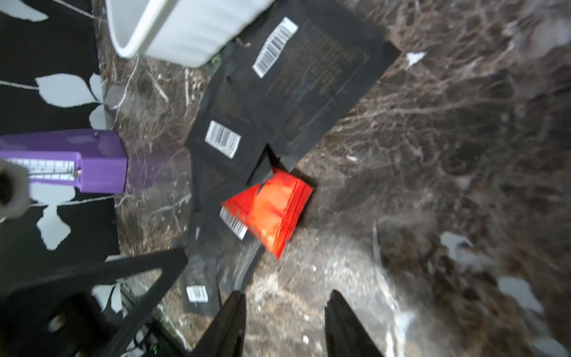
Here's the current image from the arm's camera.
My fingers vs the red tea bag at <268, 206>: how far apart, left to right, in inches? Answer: 0.4 inches left
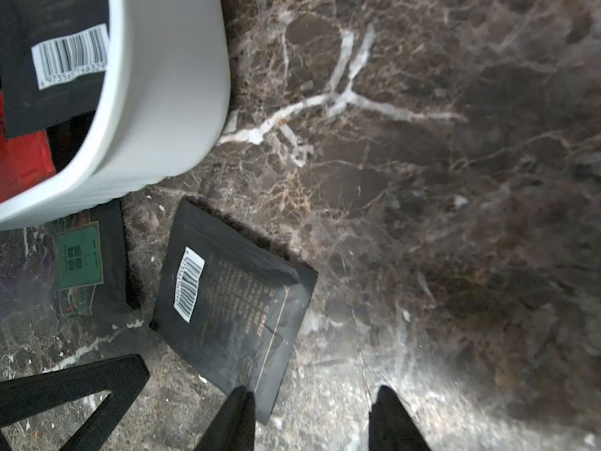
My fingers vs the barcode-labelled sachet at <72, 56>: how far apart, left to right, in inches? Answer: 3.7 inches left
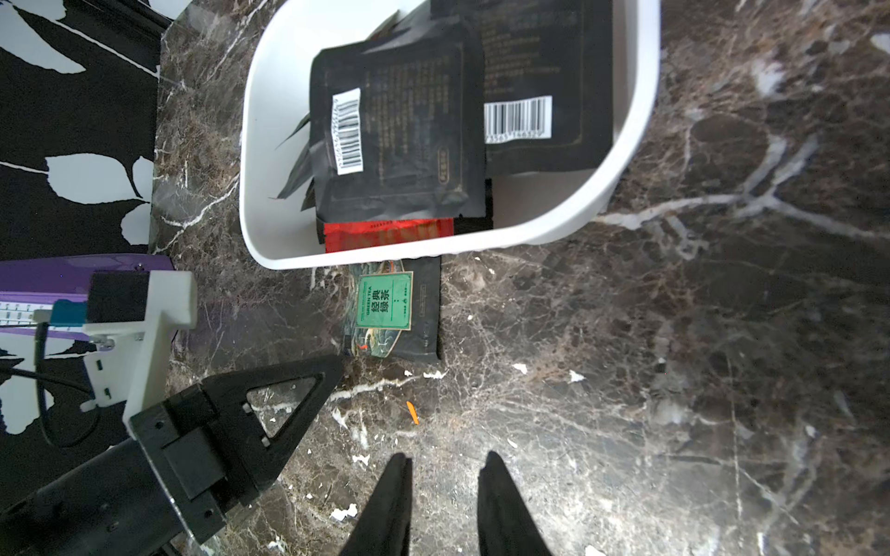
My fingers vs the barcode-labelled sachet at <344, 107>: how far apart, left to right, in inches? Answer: 1.9 inches left
